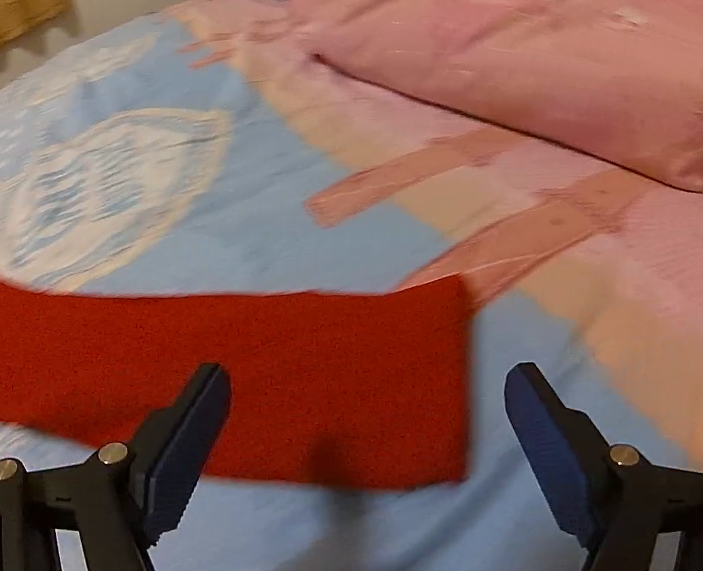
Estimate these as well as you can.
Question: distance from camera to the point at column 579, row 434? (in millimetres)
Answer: 75 millimetres

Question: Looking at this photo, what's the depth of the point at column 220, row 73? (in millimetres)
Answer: 507 millimetres

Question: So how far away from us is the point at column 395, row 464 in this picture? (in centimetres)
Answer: 14.9 centimetres

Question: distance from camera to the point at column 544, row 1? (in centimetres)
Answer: 27.2 centimetres

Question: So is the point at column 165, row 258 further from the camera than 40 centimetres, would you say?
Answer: nope

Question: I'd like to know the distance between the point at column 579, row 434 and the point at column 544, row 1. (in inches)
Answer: 14.1 inches

